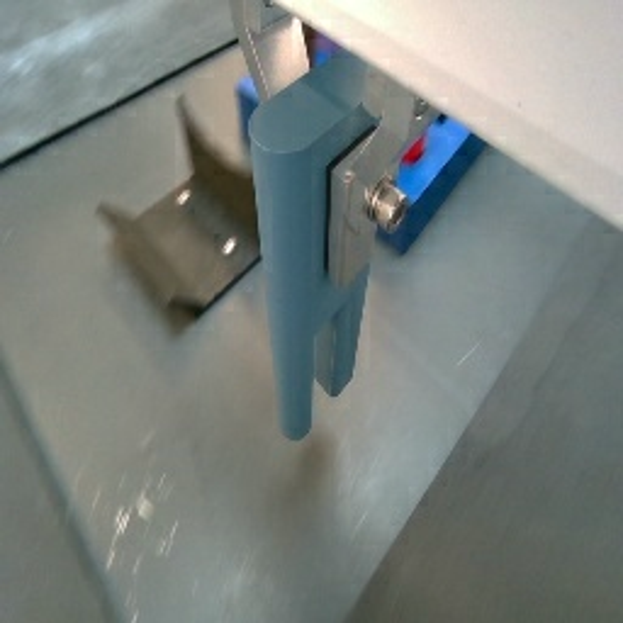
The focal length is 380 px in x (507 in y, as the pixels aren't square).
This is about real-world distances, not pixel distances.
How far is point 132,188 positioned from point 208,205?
95 mm

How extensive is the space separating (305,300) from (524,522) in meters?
0.153

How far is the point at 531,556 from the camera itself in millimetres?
182

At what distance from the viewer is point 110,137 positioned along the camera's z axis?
45.9 cm

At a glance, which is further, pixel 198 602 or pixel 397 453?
pixel 397 453

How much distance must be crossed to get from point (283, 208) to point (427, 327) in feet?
0.788

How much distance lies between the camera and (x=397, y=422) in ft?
0.940

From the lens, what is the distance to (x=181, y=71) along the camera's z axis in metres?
0.530

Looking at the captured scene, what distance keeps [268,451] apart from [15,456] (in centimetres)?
17.3

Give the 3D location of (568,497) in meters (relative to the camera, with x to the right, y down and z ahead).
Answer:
(0.134, 0.071, 0.191)

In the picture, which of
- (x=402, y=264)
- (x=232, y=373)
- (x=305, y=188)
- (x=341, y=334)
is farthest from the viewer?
(x=402, y=264)

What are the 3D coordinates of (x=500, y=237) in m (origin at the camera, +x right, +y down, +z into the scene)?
(0.195, -0.055, 0.376)

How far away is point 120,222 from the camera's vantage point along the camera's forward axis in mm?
344

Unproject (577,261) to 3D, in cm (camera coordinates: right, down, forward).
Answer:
(25.1, -3.4, 34.5)

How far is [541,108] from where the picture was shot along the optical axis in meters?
0.065

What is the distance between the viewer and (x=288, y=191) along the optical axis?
11.3cm

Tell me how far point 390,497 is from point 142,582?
16.6 cm

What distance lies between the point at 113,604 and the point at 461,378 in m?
0.271

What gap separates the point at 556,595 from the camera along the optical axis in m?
0.164

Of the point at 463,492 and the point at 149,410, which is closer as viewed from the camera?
the point at 463,492

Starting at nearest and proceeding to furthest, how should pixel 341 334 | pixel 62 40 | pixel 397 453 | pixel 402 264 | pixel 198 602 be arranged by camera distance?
pixel 341 334
pixel 198 602
pixel 397 453
pixel 402 264
pixel 62 40

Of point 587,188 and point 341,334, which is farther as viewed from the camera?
point 341,334

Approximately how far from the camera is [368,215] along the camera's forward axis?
0.121m
